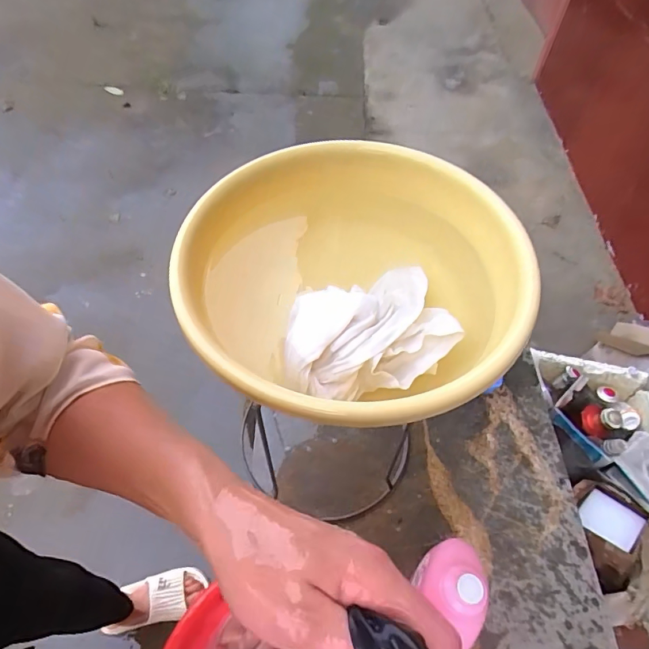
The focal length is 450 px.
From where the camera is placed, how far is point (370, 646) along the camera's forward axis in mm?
200

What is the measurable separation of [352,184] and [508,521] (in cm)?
69.2

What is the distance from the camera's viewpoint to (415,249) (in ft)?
2.057

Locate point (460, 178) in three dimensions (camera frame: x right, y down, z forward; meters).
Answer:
(0.165, -0.177, 0.541)

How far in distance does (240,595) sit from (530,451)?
86.5cm

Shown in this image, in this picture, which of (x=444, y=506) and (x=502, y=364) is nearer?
(x=502, y=364)

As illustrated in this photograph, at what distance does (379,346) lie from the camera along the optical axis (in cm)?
46.6

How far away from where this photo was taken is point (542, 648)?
29.16 inches

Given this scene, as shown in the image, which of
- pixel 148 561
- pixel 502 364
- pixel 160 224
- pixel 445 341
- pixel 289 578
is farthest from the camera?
pixel 160 224

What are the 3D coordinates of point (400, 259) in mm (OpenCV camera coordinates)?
(110, -93, 644)

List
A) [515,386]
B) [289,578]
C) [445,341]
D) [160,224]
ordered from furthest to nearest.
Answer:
[160,224] > [515,386] > [445,341] > [289,578]

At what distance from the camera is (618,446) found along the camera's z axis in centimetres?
98.0

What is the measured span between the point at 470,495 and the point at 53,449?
782 millimetres

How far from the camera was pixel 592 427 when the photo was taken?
1.110 m

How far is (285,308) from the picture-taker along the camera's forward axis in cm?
49.4

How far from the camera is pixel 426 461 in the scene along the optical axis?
0.901 meters

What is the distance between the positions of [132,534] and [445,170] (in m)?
1.279

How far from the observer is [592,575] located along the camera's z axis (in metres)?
0.809

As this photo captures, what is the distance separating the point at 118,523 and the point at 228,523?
1.255 metres

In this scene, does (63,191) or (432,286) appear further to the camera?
(63,191)

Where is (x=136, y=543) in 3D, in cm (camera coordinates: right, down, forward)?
(-53.2, 62.0, 126.7)

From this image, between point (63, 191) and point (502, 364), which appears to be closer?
point (502, 364)

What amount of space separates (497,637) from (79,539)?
108.5 cm
